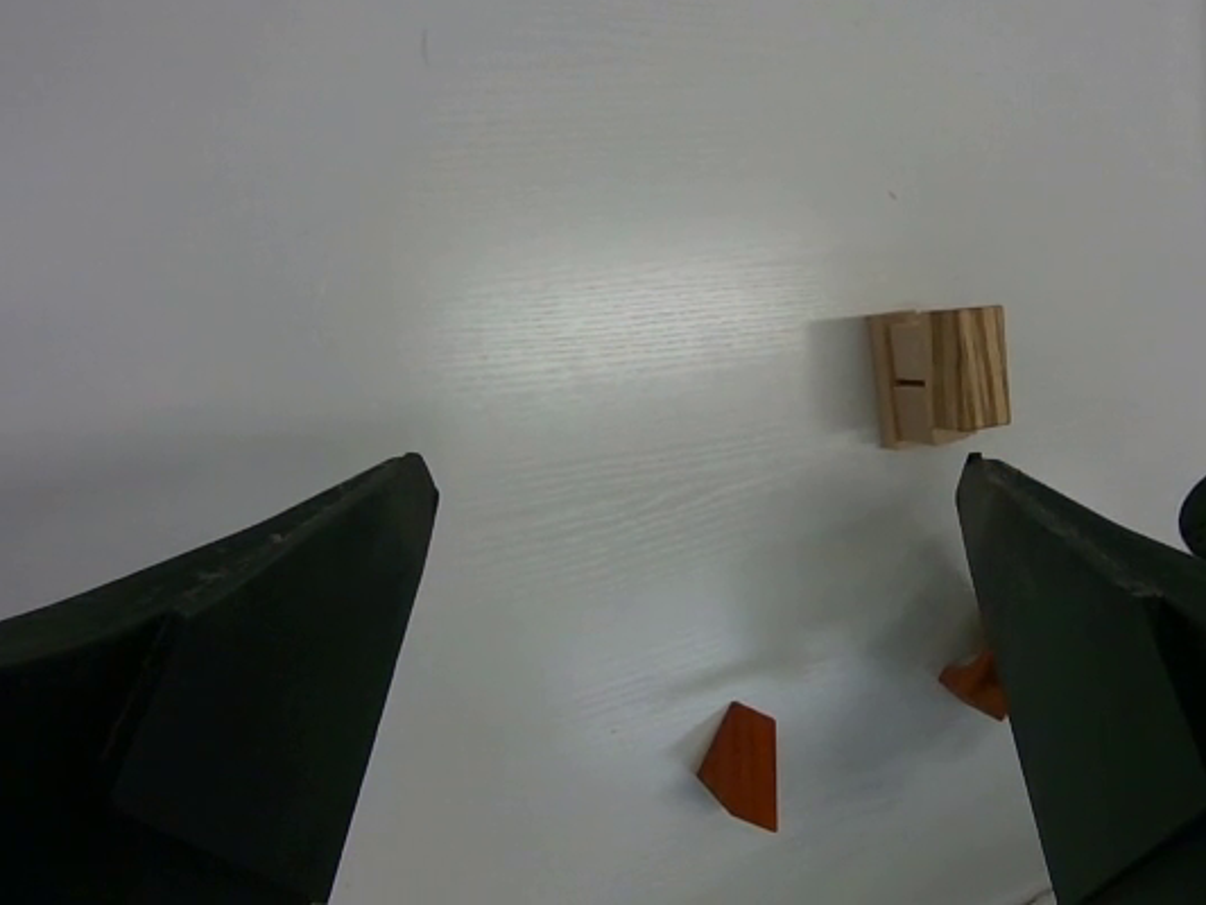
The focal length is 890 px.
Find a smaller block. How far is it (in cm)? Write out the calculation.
Pixel: (738, 768)
Edge pixels: (709, 747), (777, 778)
Size in the image = sqrt((777 - 709)^2 + (778 - 747)^2) = 75 px
Physical size: about 3.7 cm
Depth = focal length * physical size / size in the image = 890 * 3.7 / 75 = 43.9 cm
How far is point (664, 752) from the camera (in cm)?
43.9
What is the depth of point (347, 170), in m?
0.374
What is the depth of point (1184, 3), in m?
0.599
